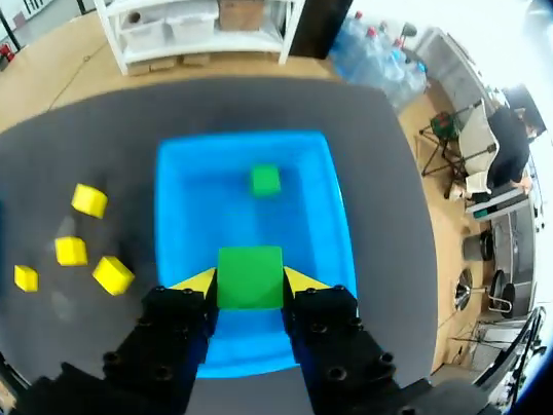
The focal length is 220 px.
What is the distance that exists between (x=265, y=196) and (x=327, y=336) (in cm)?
20.1

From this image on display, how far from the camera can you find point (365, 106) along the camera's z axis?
1.121 feet

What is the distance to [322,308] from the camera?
0.261ft

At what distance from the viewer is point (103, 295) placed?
19.1 cm

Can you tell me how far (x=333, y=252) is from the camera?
0.702 ft

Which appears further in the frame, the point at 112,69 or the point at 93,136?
the point at 112,69

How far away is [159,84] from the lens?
0.271m

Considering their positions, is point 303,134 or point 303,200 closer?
point 303,134

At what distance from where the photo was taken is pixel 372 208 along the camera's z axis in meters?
0.294

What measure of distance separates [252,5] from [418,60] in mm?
1182

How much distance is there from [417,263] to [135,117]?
49.5 centimetres

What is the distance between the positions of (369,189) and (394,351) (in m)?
0.269

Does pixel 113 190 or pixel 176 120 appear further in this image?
pixel 176 120

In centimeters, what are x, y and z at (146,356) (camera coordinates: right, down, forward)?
(-4.1, 5.1, 4.9)

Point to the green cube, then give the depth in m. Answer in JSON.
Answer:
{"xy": [249, 272], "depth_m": 0.104}

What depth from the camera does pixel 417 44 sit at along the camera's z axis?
1287 millimetres

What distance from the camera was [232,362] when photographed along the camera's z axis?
0.539 feet

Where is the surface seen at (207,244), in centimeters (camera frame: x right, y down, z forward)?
(-7.7, 4.3, 23.4)
